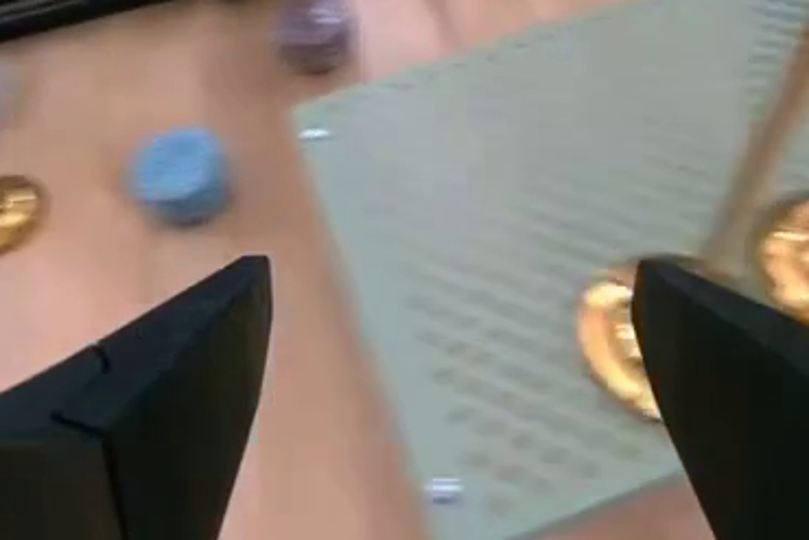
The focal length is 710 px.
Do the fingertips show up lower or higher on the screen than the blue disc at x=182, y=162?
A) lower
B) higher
A
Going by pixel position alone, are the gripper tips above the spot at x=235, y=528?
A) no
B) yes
B
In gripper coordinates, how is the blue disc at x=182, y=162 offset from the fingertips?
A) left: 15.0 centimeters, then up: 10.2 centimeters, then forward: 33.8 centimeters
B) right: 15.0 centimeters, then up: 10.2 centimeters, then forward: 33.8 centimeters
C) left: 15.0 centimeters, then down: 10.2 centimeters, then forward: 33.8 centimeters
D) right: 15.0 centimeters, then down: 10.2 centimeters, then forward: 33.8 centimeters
C
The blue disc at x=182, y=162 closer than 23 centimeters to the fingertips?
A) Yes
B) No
B
